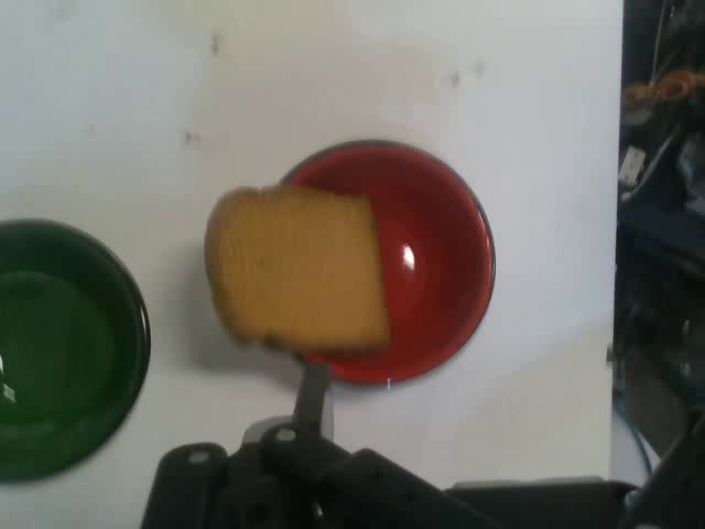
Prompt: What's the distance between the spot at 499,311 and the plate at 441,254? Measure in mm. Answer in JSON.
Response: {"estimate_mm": 59}

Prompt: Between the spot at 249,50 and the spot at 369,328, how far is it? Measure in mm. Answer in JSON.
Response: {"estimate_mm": 220}

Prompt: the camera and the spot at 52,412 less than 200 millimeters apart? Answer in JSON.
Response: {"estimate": false}

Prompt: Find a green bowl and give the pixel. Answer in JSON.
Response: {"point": [55, 347]}

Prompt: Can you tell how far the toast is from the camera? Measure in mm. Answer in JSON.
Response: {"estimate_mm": 402}

